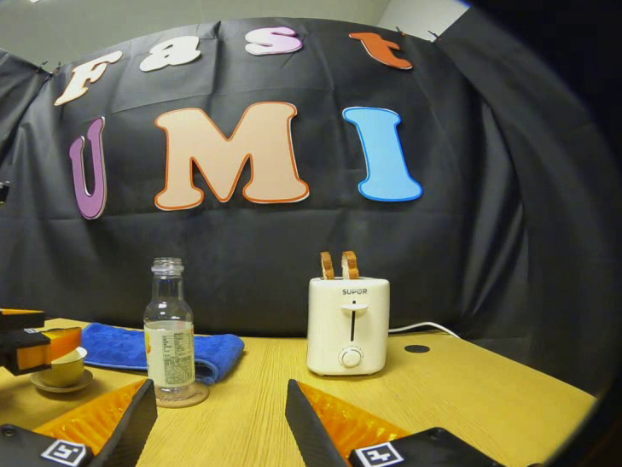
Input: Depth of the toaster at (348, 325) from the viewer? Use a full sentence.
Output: From the lens, the toaster at (348, 325) is about 0.358 metres away.
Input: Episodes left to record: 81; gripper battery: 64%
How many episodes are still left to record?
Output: There are 81 episodes left to record.
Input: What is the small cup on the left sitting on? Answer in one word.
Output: Saucer
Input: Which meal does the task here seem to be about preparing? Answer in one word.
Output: Breakfast
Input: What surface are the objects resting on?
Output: They are resting on a light wooden table.
